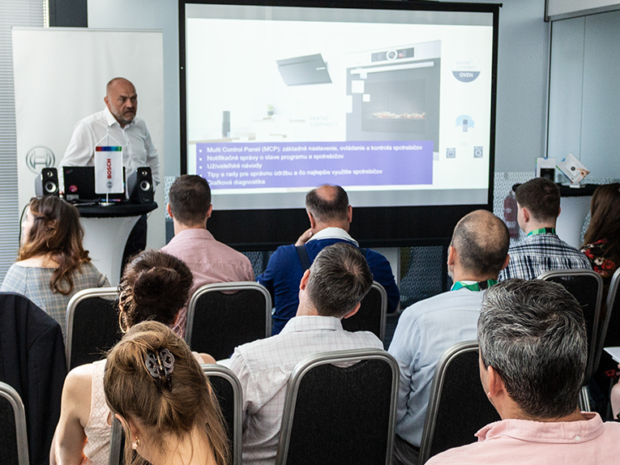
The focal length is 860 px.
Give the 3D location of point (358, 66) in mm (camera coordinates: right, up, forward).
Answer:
(414, 1410, 7286)

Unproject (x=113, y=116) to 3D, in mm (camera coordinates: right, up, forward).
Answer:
(-1524, 900, 6635)

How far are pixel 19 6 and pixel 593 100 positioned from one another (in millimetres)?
5571

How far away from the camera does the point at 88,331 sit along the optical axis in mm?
3176

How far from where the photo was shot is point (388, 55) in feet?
24.1

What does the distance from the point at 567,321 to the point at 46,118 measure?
6375 mm

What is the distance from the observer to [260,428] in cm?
240

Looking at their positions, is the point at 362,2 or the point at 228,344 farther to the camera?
the point at 362,2

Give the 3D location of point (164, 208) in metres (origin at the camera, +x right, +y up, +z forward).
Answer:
(-1.30, 0.21, 7.64)

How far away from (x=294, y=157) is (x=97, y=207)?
247 cm

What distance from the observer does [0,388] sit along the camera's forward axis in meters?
1.93

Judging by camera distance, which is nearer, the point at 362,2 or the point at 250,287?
the point at 250,287

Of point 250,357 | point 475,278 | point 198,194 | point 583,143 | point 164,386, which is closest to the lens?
point 164,386

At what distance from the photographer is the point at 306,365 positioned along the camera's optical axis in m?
2.20

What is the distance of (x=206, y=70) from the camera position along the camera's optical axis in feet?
22.7

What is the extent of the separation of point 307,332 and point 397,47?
5.29m

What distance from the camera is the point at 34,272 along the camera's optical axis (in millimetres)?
3288

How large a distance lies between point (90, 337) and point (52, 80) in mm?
4507

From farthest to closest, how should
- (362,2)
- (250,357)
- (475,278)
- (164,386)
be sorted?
(362,2)
(475,278)
(250,357)
(164,386)

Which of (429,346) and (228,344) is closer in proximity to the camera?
(429,346)

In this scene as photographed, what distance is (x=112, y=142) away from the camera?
6.61 meters

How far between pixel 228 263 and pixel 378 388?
155cm

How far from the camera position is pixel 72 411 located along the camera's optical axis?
87.7 inches
